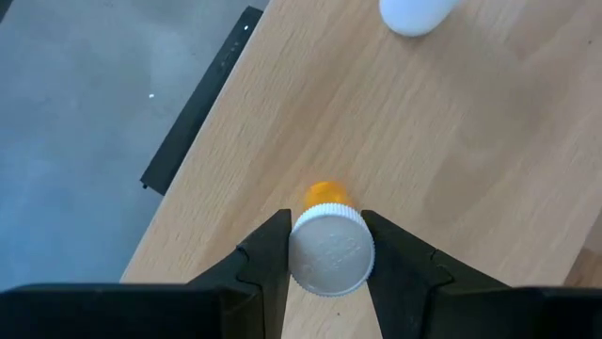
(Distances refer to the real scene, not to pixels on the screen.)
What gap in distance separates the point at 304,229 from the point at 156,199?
1208 mm

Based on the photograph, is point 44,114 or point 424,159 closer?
point 424,159

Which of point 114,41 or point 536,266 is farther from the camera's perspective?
point 114,41

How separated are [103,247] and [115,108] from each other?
537 millimetres

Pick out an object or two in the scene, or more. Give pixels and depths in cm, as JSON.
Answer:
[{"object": "white cap", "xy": [329, 249], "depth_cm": 8.7}, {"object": "shelf board", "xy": [451, 141], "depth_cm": 14.9}]

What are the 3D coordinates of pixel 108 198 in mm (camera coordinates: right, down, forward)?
(-751, 101, 1169)

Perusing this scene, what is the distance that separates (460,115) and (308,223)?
0.351ft

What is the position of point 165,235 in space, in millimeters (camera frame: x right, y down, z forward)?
(-70, 32, 154)

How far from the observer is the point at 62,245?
1.18 metres

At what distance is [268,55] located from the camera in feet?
0.51

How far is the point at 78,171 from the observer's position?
1.18m

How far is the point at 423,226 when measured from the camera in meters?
0.15

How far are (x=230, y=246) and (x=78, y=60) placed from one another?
1.41m

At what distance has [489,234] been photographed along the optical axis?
0.15m

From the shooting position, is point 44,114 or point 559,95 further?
point 44,114

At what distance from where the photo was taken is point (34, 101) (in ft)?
3.89

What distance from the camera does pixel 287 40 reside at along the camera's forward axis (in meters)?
0.15

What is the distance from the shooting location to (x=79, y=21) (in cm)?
118.5
